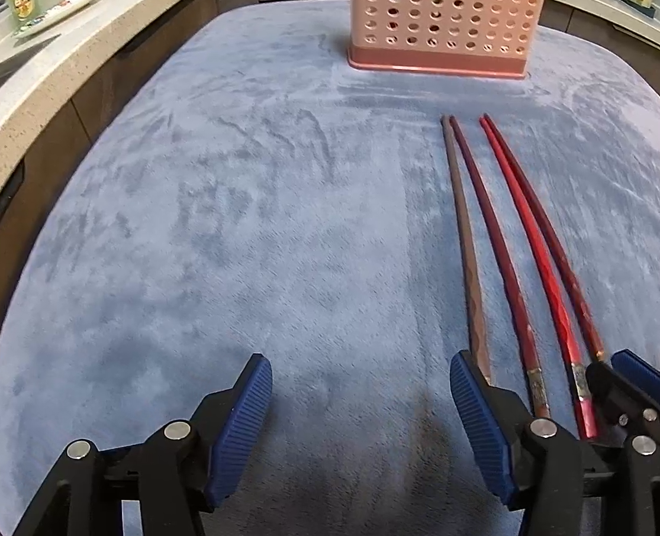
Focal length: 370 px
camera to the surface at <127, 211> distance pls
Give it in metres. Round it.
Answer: 0.22 m
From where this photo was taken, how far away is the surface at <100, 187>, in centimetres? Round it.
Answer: 23 cm
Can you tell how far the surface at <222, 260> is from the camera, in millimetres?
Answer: 192 mm
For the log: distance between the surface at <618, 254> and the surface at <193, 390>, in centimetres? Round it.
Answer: 26 cm
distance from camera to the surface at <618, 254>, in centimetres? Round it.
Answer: 18 cm
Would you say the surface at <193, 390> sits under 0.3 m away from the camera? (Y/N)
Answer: Y
